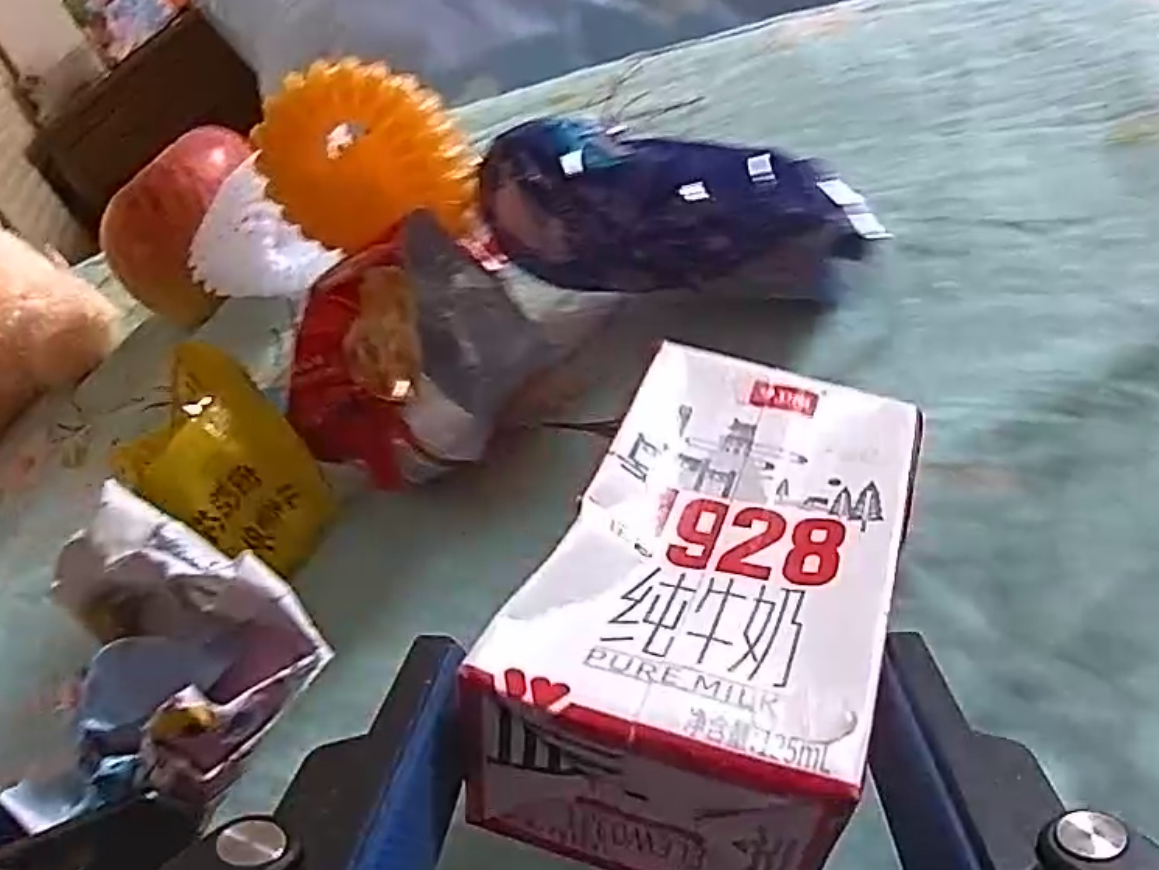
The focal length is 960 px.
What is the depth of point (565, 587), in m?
0.116
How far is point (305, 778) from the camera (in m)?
0.089
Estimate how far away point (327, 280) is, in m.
0.257
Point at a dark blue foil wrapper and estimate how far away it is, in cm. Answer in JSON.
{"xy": [591, 209], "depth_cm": 24.1}
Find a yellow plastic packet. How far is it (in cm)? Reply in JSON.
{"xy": [229, 469], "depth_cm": 24.0}
